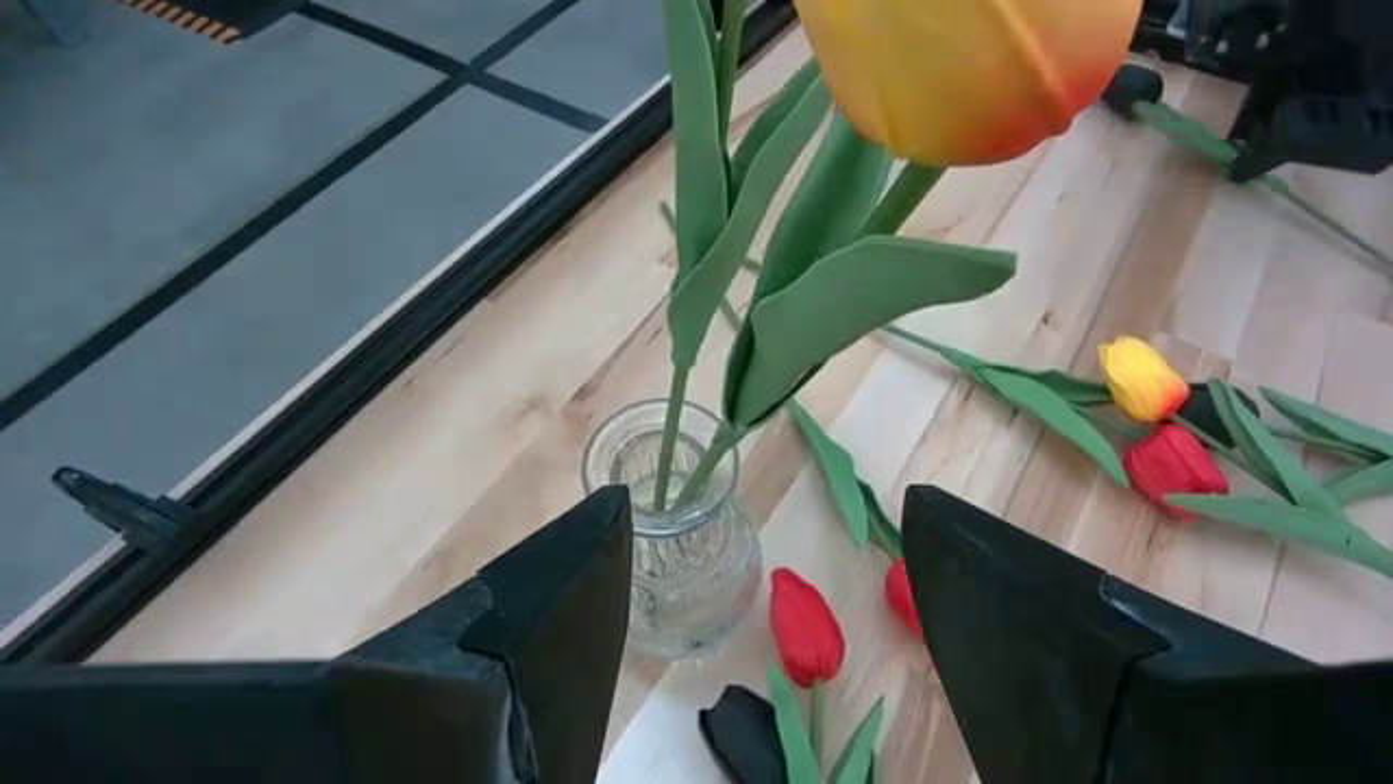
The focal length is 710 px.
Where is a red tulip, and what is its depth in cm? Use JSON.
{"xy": [810, 641], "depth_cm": 29.5}
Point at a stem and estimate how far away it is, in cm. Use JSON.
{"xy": [680, 371], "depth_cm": 21.7}
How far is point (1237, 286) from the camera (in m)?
0.443
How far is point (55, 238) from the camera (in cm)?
175.2
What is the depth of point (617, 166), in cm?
50.5
